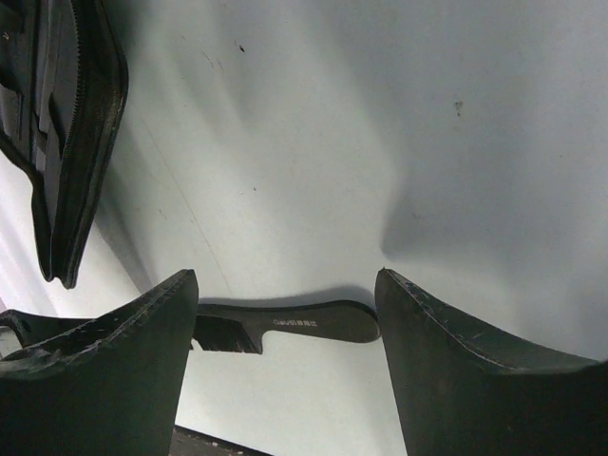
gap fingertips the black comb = 11.1 cm
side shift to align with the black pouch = 16.3 cm to the left
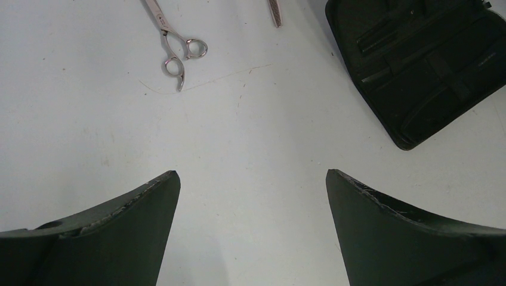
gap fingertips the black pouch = 32.4 cm
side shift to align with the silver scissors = 11.3 cm to the left
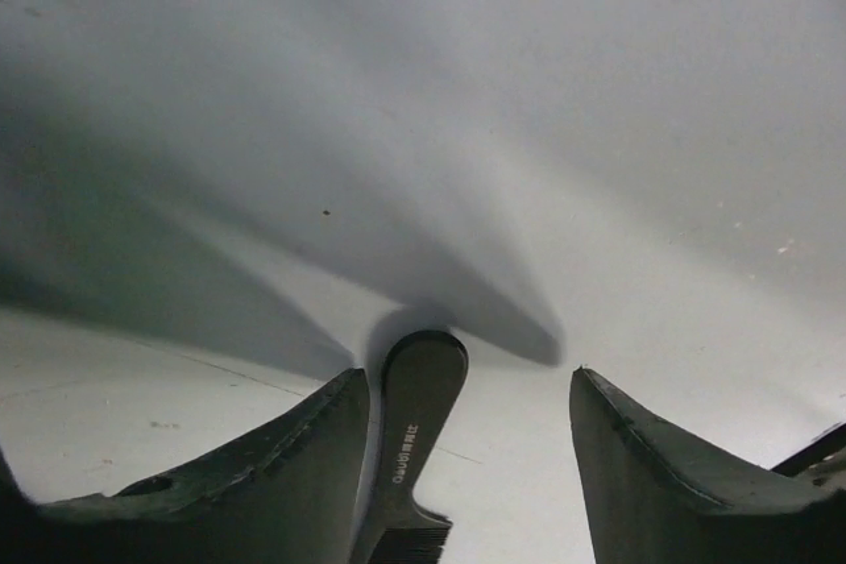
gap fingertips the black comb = 8.5 cm
